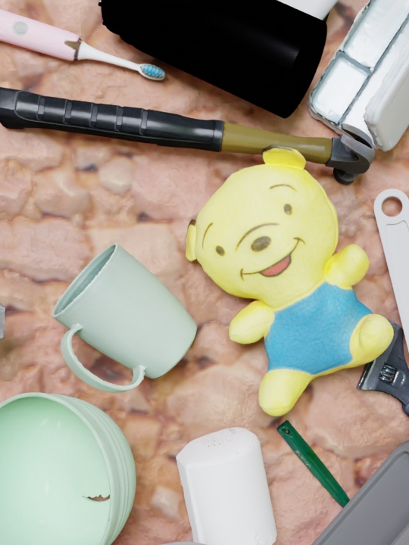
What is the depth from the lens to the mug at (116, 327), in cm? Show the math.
Edges: (75, 277), (169, 371)
True size across the view ≈ 11.4 cm
Apparent size = √((169 - 75)² + (371 - 277)²) = 133 px
Focal length ≈ 690 px
Distance from the camera = focal length × true size / apparent size = 690 × 11.4 / 133 = 59.1 cm
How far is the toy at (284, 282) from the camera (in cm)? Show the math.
Edges: (236, 170), (336, 371)
True size across the view ≈ 20.4 cm
Apparent size = √((336 - 236)² + (371 - 170)²) = 225 px
Distance from the camera = focal length × true size / apparent size = 690 × 20.4 / 225 = 62.6 cm
